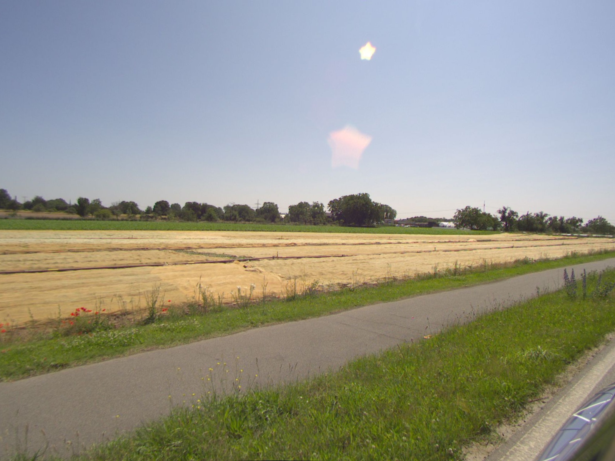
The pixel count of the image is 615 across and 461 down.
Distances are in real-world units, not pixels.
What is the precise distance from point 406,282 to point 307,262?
26.7 feet

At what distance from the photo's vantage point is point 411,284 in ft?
41.5

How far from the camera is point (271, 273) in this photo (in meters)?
14.7

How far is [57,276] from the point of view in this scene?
12.7 meters

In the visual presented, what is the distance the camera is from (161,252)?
23770mm

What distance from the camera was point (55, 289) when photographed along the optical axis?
10115mm

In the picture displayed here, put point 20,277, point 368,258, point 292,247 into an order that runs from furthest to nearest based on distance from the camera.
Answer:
point 292,247 > point 368,258 > point 20,277

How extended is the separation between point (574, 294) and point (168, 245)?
88.1ft

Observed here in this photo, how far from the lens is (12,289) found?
10.2 m

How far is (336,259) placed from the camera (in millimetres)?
22162

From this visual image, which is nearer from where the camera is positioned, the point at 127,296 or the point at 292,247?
the point at 127,296

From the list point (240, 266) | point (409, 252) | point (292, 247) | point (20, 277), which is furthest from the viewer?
point (292, 247)

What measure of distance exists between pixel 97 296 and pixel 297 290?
18.7 feet

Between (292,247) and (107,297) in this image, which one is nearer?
(107,297)

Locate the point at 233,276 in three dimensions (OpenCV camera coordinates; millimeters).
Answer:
(-2668, 1586, 13518)

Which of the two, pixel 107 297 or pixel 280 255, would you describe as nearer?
pixel 107 297

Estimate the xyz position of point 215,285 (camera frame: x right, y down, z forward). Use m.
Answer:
(-2.99, 1.71, 12.20)

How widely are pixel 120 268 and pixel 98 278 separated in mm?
2648

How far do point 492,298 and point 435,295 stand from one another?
4.88 ft

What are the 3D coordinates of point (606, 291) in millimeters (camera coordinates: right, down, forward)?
(6157, 1214, 8403)

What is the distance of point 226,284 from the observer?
463 inches

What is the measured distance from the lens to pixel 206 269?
1643cm

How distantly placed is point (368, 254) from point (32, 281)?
64.4 feet
